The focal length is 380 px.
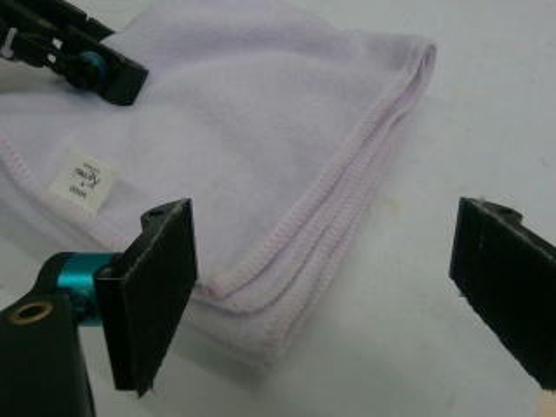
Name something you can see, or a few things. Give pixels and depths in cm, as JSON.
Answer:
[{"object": "small white label", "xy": [80, 183], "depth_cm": 16.2}]

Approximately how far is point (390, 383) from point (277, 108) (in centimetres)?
13.3

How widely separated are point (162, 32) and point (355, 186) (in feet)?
0.473

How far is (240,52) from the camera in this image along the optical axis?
0.703ft

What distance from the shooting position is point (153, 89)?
0.209 m

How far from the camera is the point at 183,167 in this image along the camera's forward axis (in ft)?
0.610

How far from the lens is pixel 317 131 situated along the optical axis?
18.1 centimetres

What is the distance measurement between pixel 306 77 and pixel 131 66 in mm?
90

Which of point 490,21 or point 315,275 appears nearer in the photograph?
point 315,275

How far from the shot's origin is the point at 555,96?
8.95 inches

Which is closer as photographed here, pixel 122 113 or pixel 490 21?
pixel 122 113

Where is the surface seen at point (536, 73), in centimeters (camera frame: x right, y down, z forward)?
(16.9, -8.8, 24.2)

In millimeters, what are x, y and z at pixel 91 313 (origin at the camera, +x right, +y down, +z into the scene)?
(-37, 21, 75)

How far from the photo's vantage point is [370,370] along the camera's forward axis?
13.2cm

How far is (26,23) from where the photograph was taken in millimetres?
171

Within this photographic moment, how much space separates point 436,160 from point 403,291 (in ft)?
0.262

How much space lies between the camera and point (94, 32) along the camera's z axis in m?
0.216
